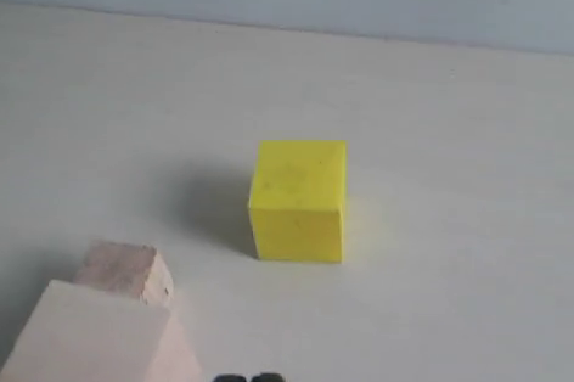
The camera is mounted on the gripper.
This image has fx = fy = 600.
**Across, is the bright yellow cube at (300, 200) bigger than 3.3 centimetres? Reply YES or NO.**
YES

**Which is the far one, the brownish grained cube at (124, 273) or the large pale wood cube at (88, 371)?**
brownish grained cube

